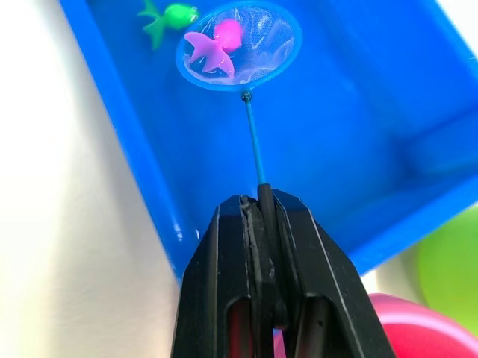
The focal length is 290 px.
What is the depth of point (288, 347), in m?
0.063
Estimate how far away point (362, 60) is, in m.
0.214
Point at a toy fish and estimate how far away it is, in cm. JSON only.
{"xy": [216, 48], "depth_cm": 17.4}
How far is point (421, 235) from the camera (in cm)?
12.8
